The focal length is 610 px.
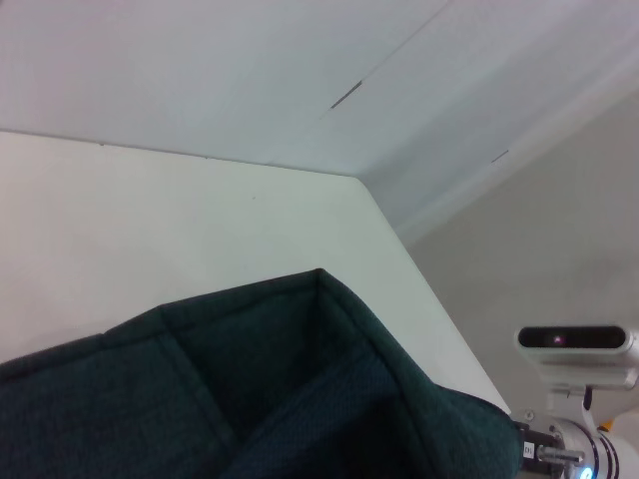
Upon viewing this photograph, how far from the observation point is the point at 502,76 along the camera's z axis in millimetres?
809

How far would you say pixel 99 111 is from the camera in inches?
17.57

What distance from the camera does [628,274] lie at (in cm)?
138.4

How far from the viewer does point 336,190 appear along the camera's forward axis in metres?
0.817

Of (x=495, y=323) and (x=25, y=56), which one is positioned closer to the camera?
(x=25, y=56)

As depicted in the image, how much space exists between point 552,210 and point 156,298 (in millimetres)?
1210

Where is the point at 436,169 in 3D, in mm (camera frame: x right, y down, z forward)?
(217, -128, 1066)

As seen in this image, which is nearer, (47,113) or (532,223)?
(47,113)

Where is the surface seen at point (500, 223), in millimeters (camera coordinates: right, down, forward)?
(456, -47, 1484)

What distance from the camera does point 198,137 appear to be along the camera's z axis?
0.552 metres

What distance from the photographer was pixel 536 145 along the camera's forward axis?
1304 millimetres

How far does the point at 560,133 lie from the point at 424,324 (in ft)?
2.423

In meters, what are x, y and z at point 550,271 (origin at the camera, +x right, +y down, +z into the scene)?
(0.562, 0.070, 1.451)

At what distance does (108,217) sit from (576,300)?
126.3cm

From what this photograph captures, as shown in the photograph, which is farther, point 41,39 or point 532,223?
point 532,223

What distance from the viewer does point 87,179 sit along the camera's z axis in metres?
0.451

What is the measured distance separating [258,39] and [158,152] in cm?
14.5

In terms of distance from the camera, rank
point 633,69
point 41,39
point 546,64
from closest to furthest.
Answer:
point 41,39
point 546,64
point 633,69

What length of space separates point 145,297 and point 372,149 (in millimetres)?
467

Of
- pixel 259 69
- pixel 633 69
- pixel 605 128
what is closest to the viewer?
pixel 259 69

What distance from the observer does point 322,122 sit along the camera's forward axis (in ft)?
2.155

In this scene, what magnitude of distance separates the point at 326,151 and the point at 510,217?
86.7 cm

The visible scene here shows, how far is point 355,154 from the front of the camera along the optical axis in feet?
2.629
